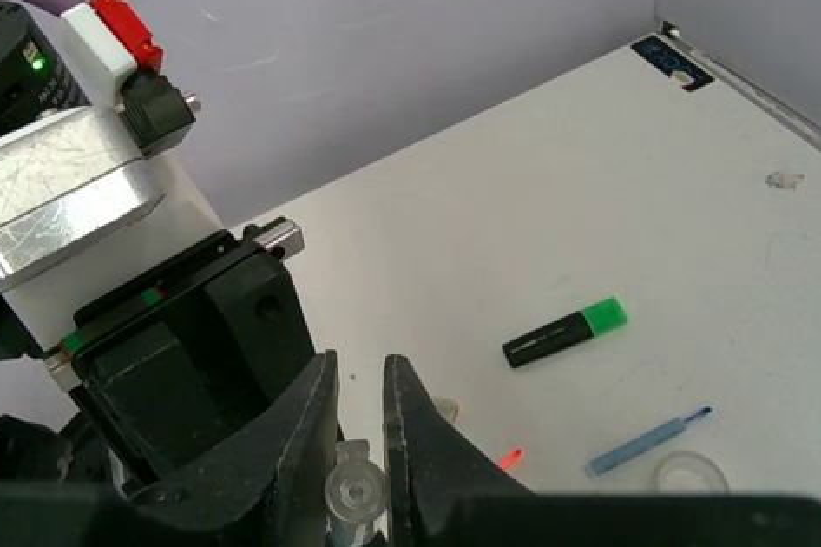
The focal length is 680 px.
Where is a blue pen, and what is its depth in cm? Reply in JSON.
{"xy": [648, 440], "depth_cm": 50.8}
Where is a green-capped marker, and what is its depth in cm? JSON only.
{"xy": [566, 332], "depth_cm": 57.1}
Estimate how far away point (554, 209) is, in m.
0.672
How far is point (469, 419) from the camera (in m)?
0.561
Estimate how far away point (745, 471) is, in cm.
48.6
